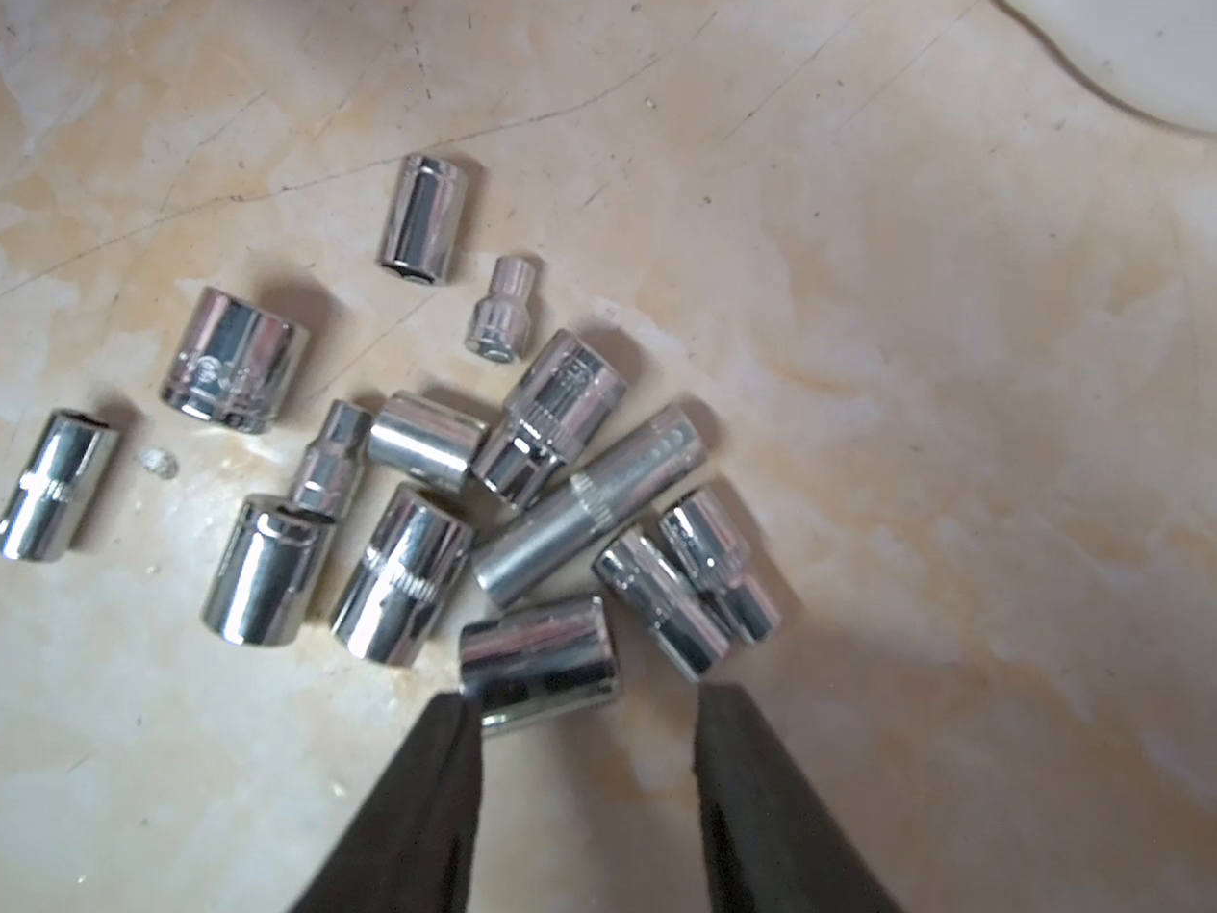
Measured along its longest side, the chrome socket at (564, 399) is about 3 centimetres.
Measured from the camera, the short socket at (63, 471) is 12 centimetres away.
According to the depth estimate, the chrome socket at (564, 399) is 12 centimetres from the camera.
